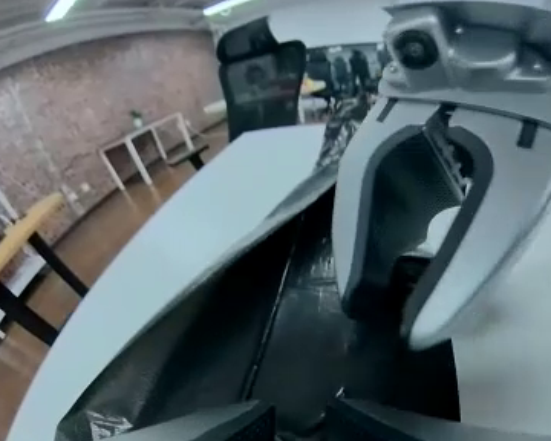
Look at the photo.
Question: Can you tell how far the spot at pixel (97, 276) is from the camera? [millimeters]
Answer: 1666 mm

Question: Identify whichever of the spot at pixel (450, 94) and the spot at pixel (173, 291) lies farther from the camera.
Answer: the spot at pixel (173, 291)

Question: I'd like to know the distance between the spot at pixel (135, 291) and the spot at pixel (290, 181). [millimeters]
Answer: 224 mm

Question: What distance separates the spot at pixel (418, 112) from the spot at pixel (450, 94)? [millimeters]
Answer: 20 mm

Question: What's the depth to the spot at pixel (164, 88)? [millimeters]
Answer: 4295 mm

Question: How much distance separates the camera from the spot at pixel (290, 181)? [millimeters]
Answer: 313 mm

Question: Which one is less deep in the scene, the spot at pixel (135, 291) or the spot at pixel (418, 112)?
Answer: the spot at pixel (418, 112)

